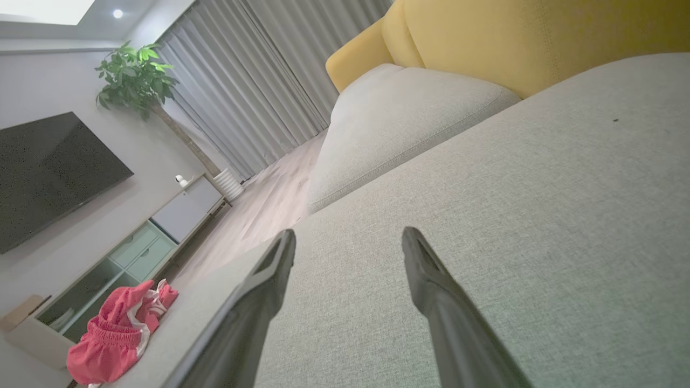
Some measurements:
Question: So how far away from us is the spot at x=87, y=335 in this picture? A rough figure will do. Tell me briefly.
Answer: Measured from the camera, the spot at x=87, y=335 is 0.4m away.

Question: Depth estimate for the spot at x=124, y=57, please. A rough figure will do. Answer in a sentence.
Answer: The z-distance from the camera to the spot at x=124, y=57 is 2.7m.

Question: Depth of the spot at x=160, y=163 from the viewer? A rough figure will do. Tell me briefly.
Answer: The depth at the spot at x=160, y=163 is 3.0m.

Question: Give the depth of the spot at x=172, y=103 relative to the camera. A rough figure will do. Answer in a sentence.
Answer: In camera coordinates, the spot at x=172, y=103 has a depth of 3.6m.

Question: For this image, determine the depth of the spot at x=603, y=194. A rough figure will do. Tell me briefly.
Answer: From the lens, the spot at x=603, y=194 is about 0.2m away.

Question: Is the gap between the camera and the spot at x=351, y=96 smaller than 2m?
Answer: yes

